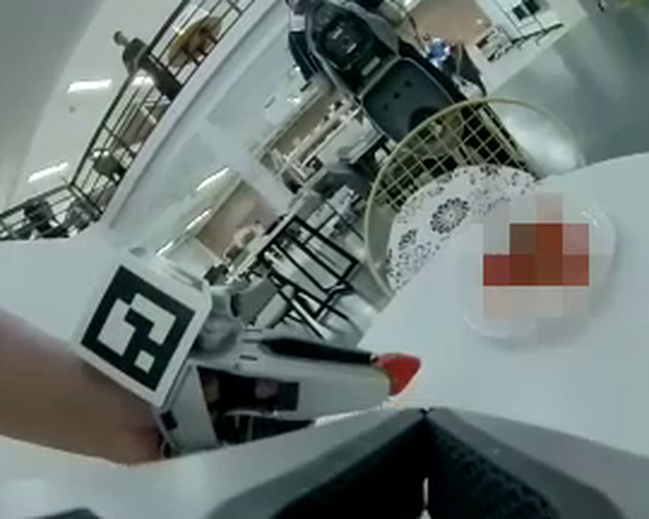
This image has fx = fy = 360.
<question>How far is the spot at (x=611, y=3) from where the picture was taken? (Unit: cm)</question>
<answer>268.7 cm</answer>
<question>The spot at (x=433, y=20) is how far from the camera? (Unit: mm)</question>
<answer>4602 mm</answer>
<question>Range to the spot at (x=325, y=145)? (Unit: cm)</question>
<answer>450.1 cm</answer>
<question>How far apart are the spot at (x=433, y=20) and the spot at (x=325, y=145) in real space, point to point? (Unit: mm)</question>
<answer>2612 mm</answer>
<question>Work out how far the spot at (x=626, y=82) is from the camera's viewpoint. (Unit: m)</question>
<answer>1.669 m</answer>
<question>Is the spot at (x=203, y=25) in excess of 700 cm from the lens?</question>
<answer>nope</answer>
